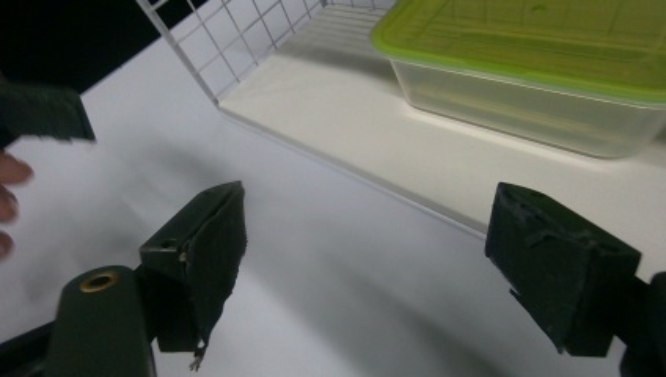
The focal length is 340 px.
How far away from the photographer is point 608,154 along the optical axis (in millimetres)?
160

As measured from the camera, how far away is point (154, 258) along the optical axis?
64mm

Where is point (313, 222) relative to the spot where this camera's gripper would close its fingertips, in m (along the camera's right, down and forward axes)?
(-0.020, 0.014, 0.097)

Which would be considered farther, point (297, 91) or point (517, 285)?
point (297, 91)

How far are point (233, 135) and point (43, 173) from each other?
0.694 ft

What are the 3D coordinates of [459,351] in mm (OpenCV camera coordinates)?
(55, 71, 147)

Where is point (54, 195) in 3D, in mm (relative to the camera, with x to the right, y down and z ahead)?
(-251, 7, 306)

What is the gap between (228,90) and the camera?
0.982 feet

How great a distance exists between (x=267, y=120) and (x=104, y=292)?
8.22 inches

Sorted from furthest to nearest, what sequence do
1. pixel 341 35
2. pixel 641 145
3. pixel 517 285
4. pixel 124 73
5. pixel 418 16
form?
1. pixel 124 73
2. pixel 341 35
3. pixel 418 16
4. pixel 641 145
5. pixel 517 285

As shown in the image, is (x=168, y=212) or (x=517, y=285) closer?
(x=517, y=285)

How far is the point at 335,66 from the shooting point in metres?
0.272

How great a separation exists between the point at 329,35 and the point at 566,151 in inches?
8.44

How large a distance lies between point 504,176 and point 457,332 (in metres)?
0.080

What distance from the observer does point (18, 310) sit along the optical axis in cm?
23.7

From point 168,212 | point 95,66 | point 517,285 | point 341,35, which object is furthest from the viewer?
point 95,66

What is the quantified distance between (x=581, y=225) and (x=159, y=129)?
336 mm

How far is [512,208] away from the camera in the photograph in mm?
83

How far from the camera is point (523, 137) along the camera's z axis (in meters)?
0.184

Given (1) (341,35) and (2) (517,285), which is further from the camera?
(1) (341,35)

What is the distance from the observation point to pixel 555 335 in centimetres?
7.1

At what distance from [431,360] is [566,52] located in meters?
0.197

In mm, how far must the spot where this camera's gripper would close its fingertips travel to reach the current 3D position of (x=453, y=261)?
83

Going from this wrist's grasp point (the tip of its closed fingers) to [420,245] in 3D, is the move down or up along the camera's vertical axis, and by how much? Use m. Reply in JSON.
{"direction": "down", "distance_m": 0.024}

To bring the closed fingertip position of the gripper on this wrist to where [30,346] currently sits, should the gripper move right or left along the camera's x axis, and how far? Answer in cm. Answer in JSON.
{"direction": "left", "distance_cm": 5.8}

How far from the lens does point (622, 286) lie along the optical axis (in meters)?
0.063

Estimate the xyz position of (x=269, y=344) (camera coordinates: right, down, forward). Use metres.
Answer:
(-0.032, 0.079, 0.172)
